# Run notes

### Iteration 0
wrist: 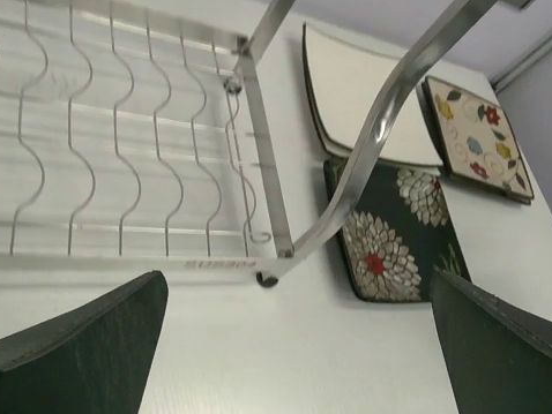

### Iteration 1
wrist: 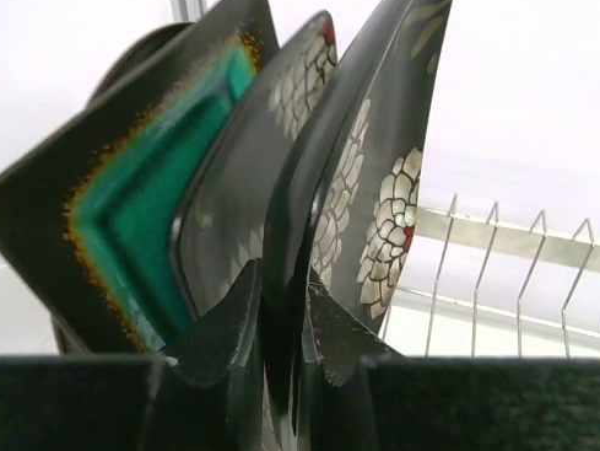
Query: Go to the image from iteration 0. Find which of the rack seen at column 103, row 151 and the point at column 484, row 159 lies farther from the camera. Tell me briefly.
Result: The farther one is the point at column 484, row 159.
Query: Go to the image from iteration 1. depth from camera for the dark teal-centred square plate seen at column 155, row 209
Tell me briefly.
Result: It's about 20.6 centimetres away.
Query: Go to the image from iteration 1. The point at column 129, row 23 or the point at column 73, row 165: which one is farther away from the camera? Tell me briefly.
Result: The point at column 129, row 23 is the more distant one.
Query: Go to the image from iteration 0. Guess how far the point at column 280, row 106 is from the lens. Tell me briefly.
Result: Roughly 61.1 centimetres.
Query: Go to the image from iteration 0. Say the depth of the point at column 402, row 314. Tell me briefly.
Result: 54.0 centimetres, roughly.
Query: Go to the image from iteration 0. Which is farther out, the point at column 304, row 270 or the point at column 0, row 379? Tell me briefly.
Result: That's the point at column 304, row 270.
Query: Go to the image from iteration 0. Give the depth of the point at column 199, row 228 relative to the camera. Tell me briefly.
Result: Maybe 47.0 centimetres.
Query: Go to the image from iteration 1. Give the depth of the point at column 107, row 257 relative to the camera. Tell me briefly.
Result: It's 17.7 centimetres away.
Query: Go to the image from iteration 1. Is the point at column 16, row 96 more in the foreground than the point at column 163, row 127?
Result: No.
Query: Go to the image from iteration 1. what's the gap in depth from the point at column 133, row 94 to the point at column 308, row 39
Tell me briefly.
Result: Estimated 7.2 centimetres.
